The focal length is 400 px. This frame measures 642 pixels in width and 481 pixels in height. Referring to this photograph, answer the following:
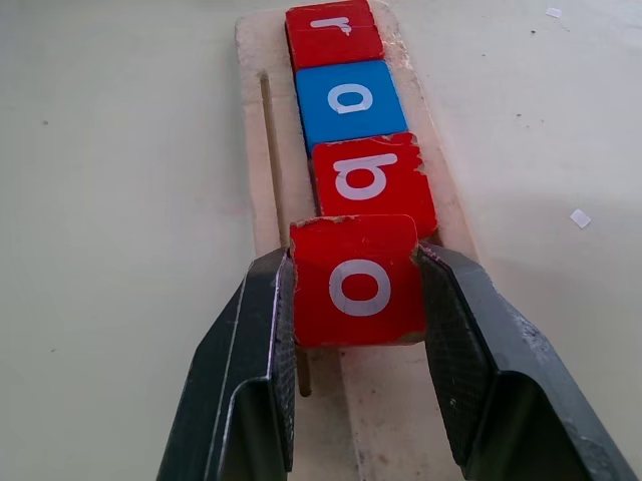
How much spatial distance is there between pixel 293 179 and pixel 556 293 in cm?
8.1

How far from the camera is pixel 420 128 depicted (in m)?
0.125

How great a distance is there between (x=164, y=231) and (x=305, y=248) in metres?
0.048

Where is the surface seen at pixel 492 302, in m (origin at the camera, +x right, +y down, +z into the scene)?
(0.030, 0.011, 0.067)

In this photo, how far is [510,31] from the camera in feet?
0.494

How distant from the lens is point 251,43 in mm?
142

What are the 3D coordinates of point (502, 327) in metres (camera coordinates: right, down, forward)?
(0.030, 0.014, 0.062)

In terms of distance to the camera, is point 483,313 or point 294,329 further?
point 294,329

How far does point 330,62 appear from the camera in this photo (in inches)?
5.07

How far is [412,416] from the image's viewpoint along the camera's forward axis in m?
0.093

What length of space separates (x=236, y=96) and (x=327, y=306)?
0.282 ft

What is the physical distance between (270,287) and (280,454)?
0.029 meters

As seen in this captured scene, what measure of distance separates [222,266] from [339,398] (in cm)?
4.8

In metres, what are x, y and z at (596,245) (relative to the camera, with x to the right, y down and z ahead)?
(0.082, 0.001, 0.114)

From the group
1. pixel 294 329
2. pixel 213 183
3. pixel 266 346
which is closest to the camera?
pixel 266 346

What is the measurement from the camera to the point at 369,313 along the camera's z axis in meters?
0.088

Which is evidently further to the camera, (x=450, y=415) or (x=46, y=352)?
(x=46, y=352)

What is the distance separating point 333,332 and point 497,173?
0.077 m

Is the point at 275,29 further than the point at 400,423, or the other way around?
the point at 275,29

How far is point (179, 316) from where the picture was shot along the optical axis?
107 millimetres

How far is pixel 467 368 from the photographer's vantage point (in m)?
0.063

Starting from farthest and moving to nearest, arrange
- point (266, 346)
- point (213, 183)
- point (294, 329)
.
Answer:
point (213, 183)
point (294, 329)
point (266, 346)

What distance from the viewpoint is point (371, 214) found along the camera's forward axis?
0.314ft
